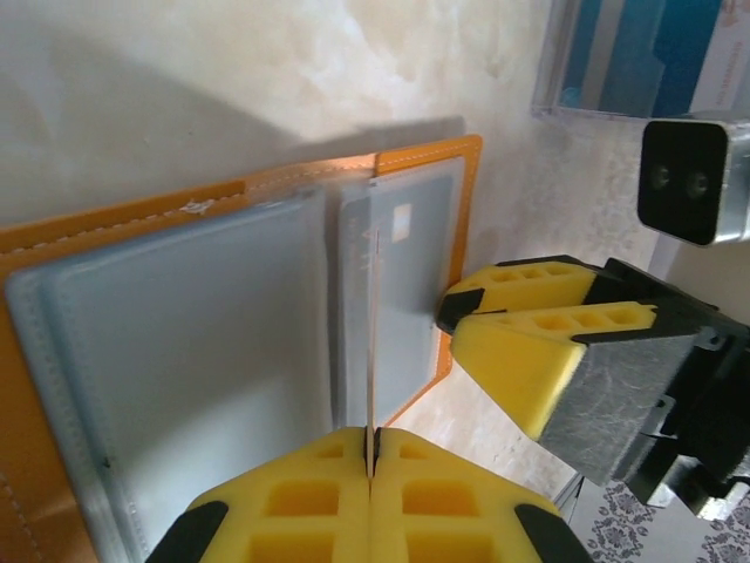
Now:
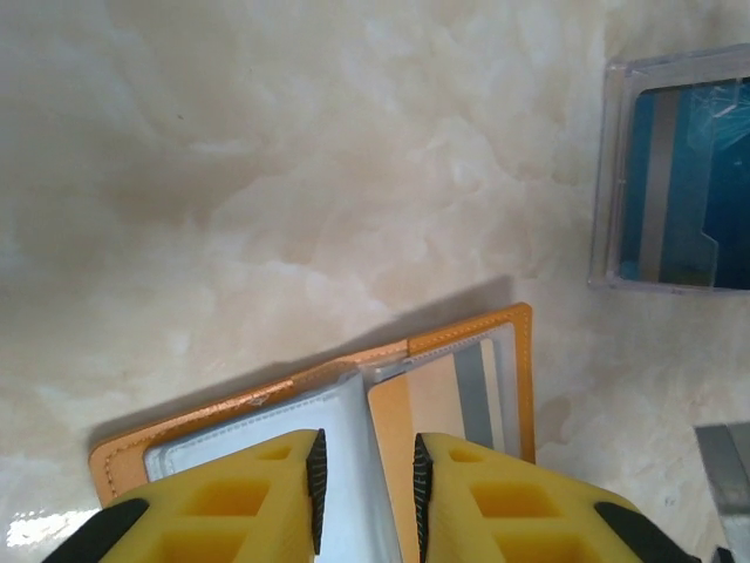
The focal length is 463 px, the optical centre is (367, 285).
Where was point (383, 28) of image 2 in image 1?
out of view
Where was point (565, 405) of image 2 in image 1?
[496, 241]
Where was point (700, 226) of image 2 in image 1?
[648, 48]
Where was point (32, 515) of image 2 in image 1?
out of view
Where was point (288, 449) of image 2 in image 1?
on the gripper
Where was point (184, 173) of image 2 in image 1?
out of view
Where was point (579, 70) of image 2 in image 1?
out of view
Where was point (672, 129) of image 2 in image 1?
out of view
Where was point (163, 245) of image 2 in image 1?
out of view
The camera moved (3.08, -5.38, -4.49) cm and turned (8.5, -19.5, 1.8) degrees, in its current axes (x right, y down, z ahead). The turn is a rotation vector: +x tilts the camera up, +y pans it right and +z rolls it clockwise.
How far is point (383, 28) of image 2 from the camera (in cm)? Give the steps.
Match in image 1: out of view, so can't triangulate
Depth by eye ≈ 15.0 cm
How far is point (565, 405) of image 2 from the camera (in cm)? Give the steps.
Match in image 1: (496, 241)
Lens distortion: small
With the camera's turn undone = (496, 241) rotated by (-8.5, 19.5, -1.8) degrees = (691, 301)
Disparity in x = 691 - 565 = 126 px
Pixels from centre = 691 - 367 = 324 px
Depth = (focal length * move right - pixels from centre * move ahead) / disparity = (463 * 3.08 - 324 * (-4.49)) / 126 = (1426.04 - (-1454.76)) / 126 = 2880.8 / 126 = 22.9 cm
